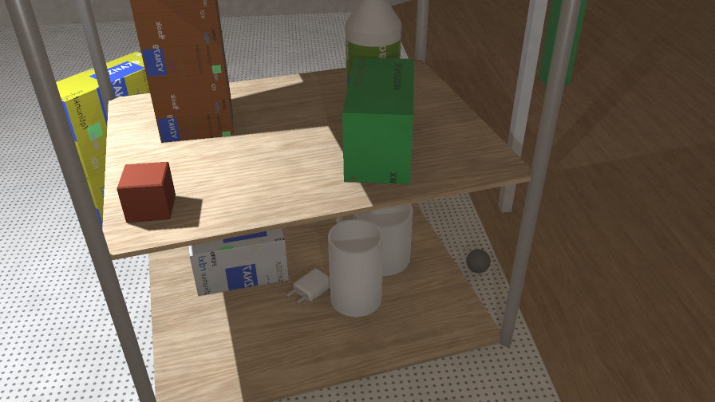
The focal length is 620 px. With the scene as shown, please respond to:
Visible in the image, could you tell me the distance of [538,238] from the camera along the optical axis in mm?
2079

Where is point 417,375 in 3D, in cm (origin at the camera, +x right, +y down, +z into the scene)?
(7.0, 20.3, 71.6)

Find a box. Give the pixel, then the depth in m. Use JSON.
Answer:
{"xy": [379, 121], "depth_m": 0.564}

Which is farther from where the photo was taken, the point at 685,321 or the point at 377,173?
the point at 685,321

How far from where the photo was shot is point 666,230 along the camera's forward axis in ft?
6.932

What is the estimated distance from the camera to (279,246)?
803 mm

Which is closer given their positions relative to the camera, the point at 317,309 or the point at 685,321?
the point at 317,309

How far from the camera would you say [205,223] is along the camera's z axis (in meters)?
0.553

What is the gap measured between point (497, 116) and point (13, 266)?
2.279 meters

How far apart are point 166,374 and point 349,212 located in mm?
320

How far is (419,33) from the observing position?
0.832 m

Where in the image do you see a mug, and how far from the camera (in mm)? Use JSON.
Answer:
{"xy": [355, 268], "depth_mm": 736}

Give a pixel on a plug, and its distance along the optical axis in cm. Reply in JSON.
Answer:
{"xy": [310, 285], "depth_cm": 80.6}

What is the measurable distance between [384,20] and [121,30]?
1215mm

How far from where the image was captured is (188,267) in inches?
33.98

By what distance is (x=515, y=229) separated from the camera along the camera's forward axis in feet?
6.962

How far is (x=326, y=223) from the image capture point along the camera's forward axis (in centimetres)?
94.3

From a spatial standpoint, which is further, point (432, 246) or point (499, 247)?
point (499, 247)

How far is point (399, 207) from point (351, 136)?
30.2 centimetres

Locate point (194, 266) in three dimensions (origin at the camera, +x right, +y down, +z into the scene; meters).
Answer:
(-0.208, 0.083, 0.786)
